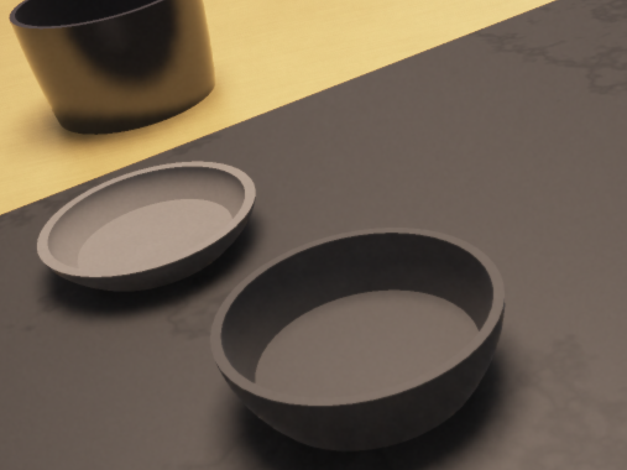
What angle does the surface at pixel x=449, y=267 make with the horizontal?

74°

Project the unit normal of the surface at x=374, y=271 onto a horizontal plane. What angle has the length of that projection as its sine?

68°

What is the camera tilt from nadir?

60°

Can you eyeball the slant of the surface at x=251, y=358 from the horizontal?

64°

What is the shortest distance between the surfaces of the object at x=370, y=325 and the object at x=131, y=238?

29 mm

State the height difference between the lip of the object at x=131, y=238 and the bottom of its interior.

7 mm

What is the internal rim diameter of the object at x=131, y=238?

50 mm

